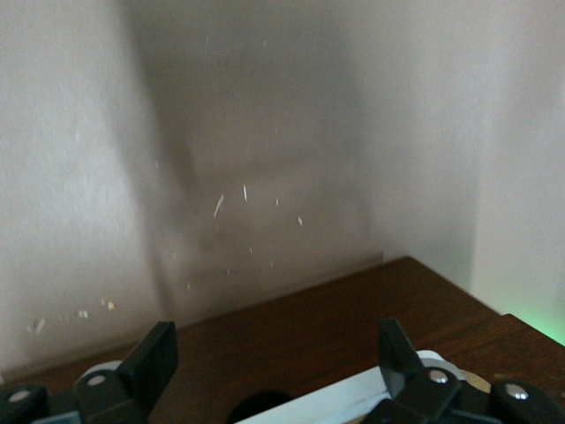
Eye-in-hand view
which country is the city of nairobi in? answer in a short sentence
nairobi is in kenya.
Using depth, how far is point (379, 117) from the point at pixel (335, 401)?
about 7.9 inches
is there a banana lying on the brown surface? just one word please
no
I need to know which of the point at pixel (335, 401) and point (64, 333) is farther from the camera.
point (64, 333)
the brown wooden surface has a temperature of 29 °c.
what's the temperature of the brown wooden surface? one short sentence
the brown wooden surface is at 29 °c.
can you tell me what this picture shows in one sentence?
two black gripper fingers are in front of a dark brown wooden surface with a white object on it, next to a pale, scuffed wall.
